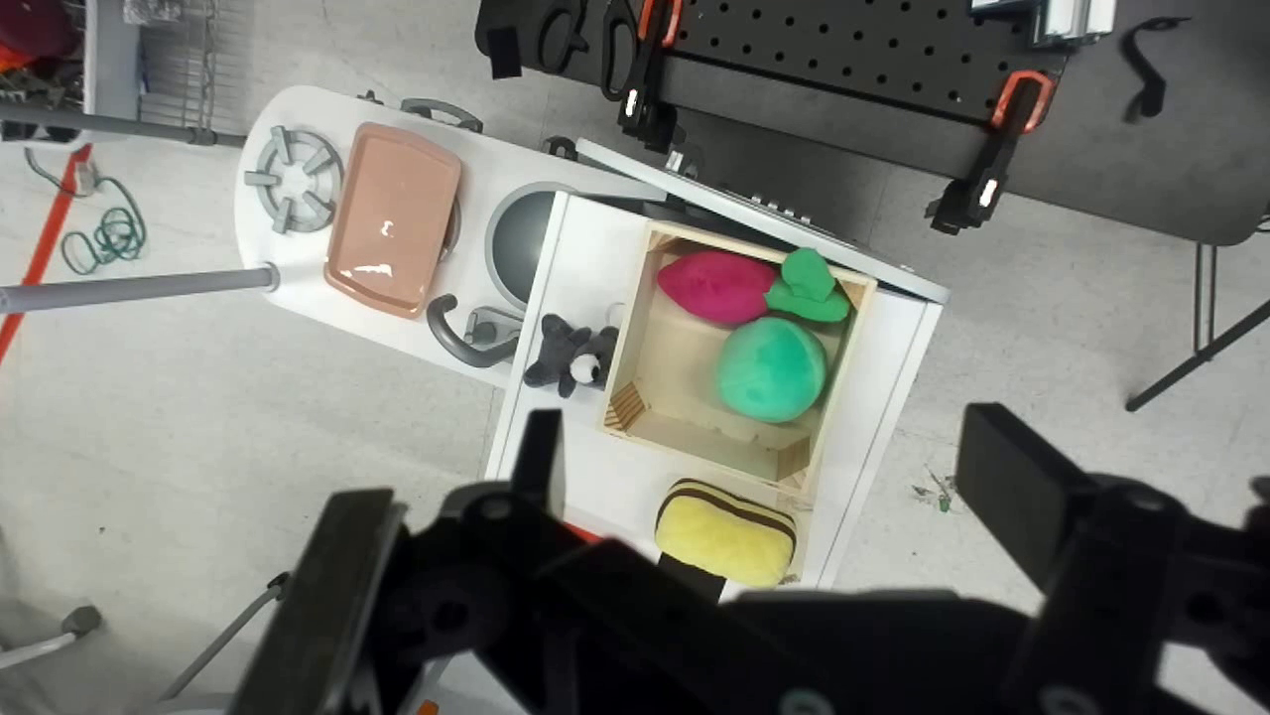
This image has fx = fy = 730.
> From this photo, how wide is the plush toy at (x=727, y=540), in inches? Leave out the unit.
2.0
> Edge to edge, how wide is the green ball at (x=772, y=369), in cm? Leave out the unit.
6.2
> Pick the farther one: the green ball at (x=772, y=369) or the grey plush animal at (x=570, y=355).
grey plush animal
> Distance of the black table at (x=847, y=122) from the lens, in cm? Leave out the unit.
55.6
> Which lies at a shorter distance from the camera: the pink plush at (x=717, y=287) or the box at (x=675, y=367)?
pink plush
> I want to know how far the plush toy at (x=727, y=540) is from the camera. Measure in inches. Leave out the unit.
17.9
